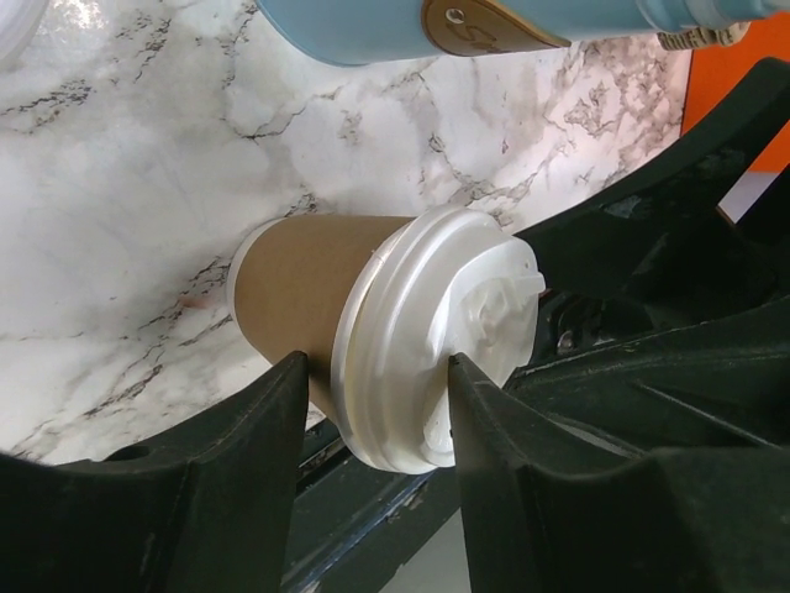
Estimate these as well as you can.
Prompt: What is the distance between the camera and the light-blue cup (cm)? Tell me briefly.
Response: The light-blue cup is at a depth of 17.6 cm.

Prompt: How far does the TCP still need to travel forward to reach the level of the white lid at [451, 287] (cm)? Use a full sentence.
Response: Projected onto the approach axis, the distance from the fingertips to the white lid at [451, 287] comes to 0.9 cm.

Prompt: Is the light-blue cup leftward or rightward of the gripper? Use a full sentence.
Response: From the hand's current position, the light-blue cup is to the left.

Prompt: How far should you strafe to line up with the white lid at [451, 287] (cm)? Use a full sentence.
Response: The lateral offset of the white lid at [451, 287] from the gripper fingertips is 2.1 cm right.

